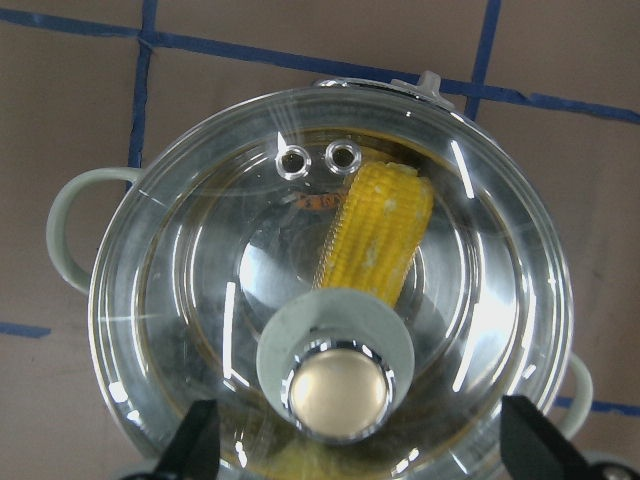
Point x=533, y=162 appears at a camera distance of 35.4 centimetres.
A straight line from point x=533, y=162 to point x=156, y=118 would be 28.6 centimetres long.
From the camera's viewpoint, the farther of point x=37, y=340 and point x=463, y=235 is point x=37, y=340.
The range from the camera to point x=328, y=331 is 18.5 centimetres.
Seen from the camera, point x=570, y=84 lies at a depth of 34.3 centimetres.
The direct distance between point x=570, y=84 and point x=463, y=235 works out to 15.0 centimetres.
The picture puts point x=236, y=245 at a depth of 32.1 centimetres.
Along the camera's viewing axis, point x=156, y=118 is 34.5 centimetres out.
